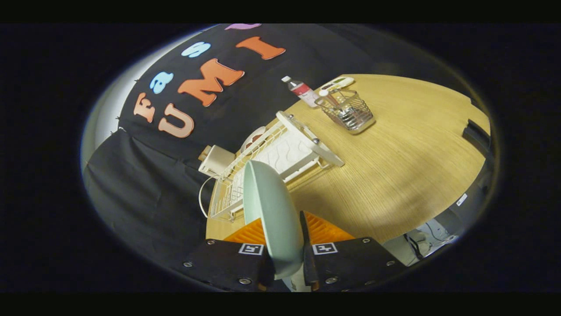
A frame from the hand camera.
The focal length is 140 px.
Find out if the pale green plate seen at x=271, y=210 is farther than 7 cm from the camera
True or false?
true
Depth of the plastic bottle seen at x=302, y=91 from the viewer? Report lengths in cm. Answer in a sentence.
The z-distance from the camera to the plastic bottle seen at x=302, y=91 is 42.9 cm.
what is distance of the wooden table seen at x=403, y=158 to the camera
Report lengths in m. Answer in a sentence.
The estimated depth of the wooden table seen at x=403, y=158 from the camera is 0.169 m.
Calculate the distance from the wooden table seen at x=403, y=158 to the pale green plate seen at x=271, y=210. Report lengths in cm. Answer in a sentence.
The vector from the wooden table seen at x=403, y=158 to the pale green plate seen at x=271, y=210 has a length of 21.7 cm.
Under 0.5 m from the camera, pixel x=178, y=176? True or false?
false
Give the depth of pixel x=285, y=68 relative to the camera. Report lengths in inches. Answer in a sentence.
The range from the camera to pixel x=285, y=68 is 22.7 in.
